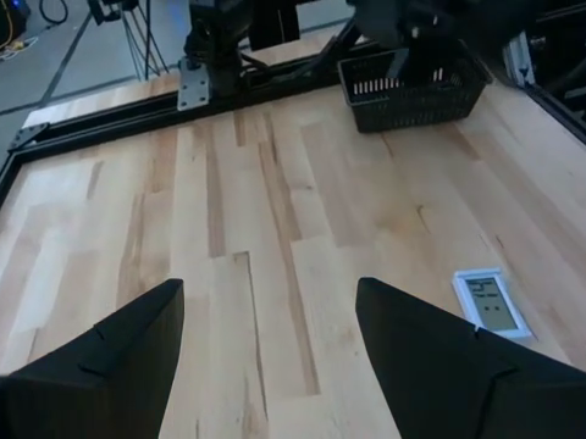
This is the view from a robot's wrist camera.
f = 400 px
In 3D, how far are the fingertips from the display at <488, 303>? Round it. 27 centimeters in a straight line.
